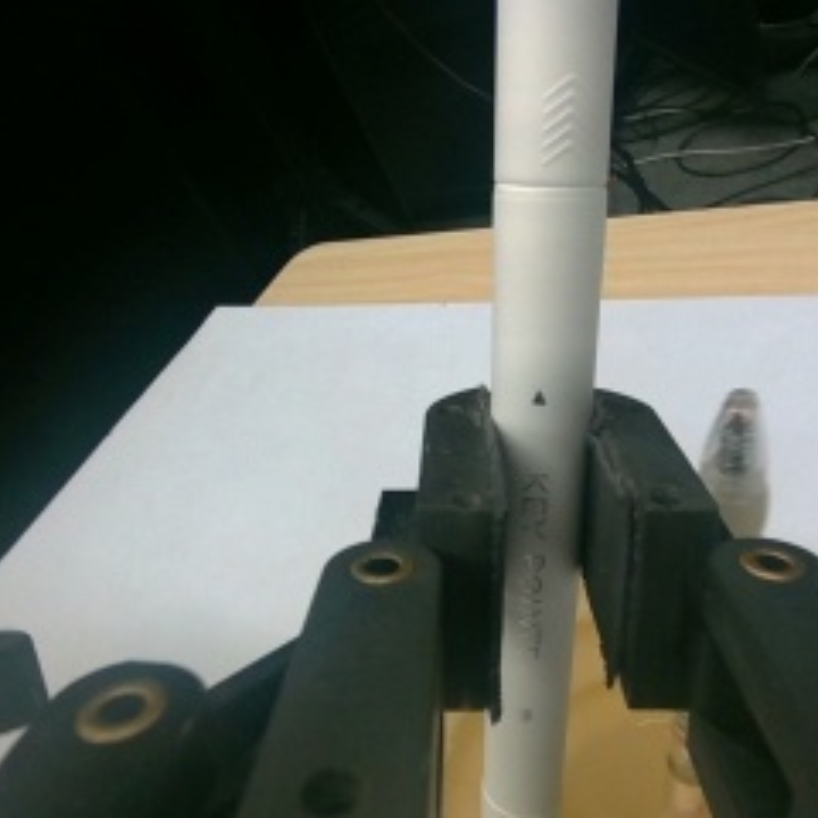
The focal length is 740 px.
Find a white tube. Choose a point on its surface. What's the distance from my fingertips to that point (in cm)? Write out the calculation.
Where the fingertips would meet: pixel (527, 450), depth ≈ 11.2 cm
White tube: pixel (553, 349), depth ≈ 9.0 cm
Forward = object depth − fingertip depth = 9.0 − 11.2 = -2.2 cm
Right of the fingertips ≈ 0.1 cm
Down from the fingertips ≈ -1.4 cm
Distance = √(forward² + right² + down²) = √((-2.2)² + 0.1² + (-1.4)²) = 2.6 cm
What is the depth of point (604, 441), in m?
0.091
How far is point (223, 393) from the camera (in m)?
0.444
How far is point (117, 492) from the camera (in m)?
0.414
